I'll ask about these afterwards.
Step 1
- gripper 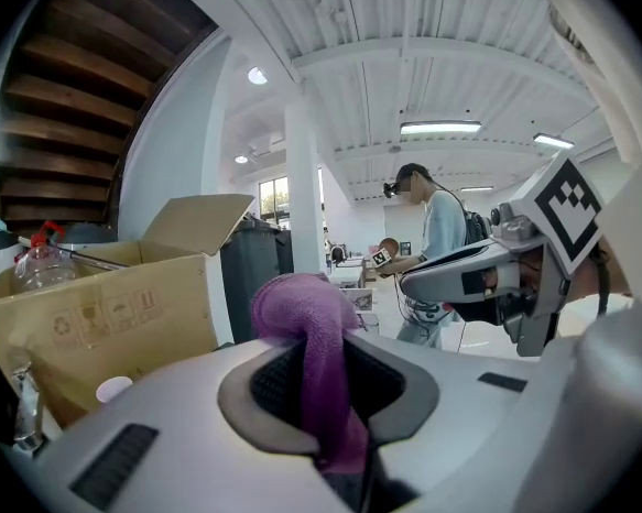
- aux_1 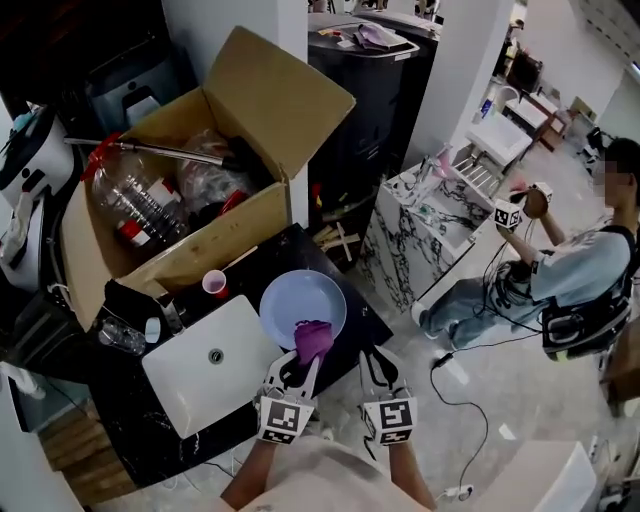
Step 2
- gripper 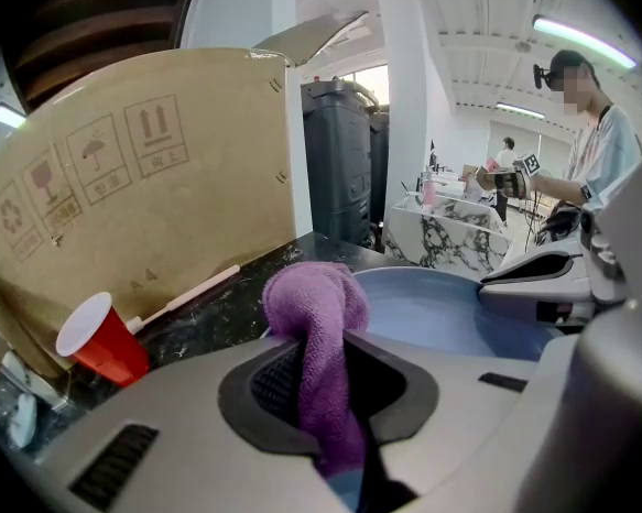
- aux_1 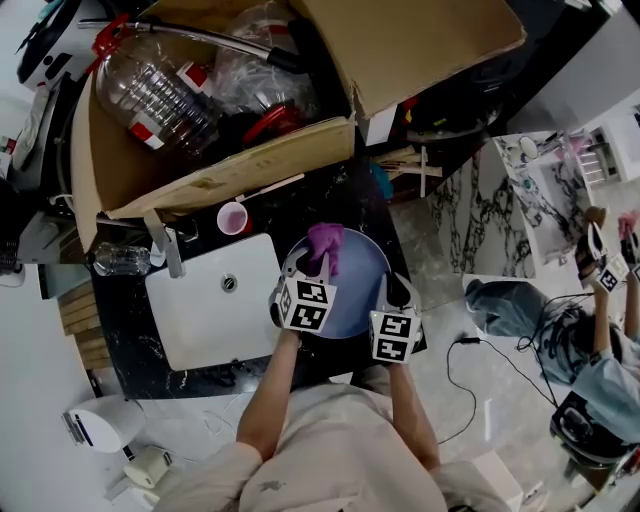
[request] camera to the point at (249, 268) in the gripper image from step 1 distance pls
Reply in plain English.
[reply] The camera is 0.944 m from the point at (249, 268) in the gripper image from step 1.
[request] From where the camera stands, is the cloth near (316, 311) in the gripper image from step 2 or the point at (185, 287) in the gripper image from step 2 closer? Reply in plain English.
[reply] The cloth near (316, 311) in the gripper image from step 2, I think.
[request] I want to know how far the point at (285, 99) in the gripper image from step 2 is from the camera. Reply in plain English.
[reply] It's 0.165 m away.
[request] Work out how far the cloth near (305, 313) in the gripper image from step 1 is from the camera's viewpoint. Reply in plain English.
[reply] Roughly 0.093 m from the viewpoint.
